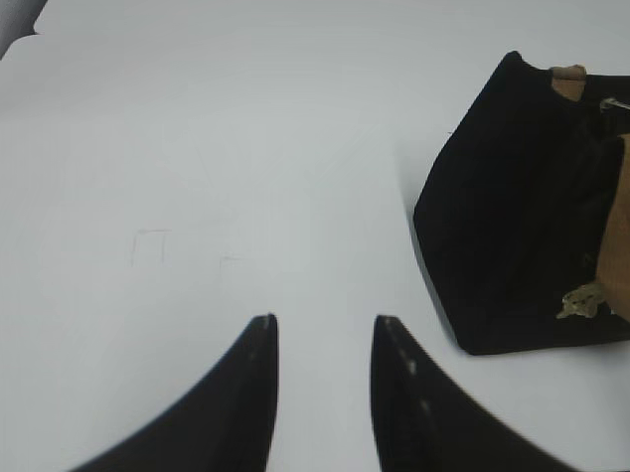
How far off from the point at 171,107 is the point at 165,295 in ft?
0.923

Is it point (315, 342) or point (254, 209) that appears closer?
point (315, 342)

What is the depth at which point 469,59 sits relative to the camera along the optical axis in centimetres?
70.6

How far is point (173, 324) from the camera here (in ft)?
1.340

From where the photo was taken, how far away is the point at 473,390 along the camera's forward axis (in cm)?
38.0

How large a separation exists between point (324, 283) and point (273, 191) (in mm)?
128

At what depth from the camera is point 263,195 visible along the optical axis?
51.1 centimetres

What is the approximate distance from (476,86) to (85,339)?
1.830 ft

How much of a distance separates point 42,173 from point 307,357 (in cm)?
35.2

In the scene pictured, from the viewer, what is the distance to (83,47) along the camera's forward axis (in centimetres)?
69.2

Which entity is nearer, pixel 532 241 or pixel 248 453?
pixel 248 453

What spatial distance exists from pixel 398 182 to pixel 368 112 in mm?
131

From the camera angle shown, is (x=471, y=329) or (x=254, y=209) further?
(x=254, y=209)

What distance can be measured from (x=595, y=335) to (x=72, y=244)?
1.518 ft

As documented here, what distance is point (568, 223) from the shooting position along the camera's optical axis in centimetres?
32.0

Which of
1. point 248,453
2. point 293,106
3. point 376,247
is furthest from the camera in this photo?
point 293,106

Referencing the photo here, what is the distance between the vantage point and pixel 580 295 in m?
0.359

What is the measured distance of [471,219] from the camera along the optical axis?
391 millimetres

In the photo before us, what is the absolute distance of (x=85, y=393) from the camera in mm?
369

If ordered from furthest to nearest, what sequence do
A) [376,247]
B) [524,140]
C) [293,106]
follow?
[293,106] → [376,247] → [524,140]

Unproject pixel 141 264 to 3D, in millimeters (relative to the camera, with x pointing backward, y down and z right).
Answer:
(-448, 26, -158)

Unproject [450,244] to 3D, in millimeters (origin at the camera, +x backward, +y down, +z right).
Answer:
(-427, 8, 119)

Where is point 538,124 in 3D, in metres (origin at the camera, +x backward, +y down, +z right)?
(-0.318, -0.073, 0.146)
